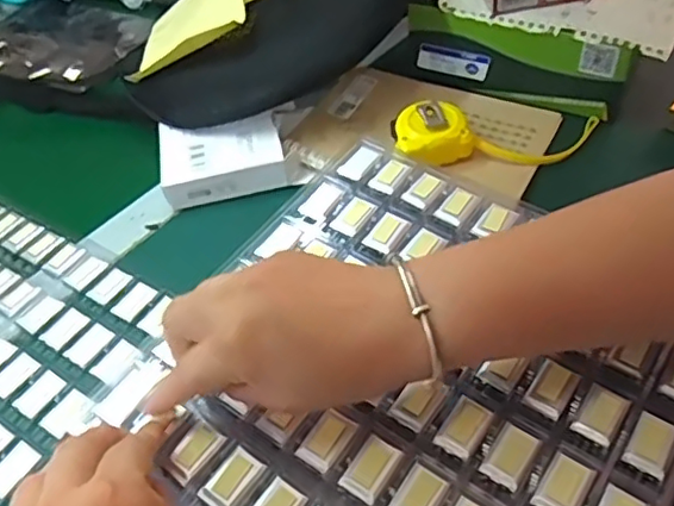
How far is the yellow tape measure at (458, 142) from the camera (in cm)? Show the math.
Edge pixels: (392, 127), (583, 145)
Actual span ≈ 15.8 cm
Apparent span = √((583 - 392)² + (145 - 127)²) = 192 px
Focal length ≈ 680 px
Depth = focal length × actual span / apparent span = 680 × 15.8 / 192 = 56.0 cm
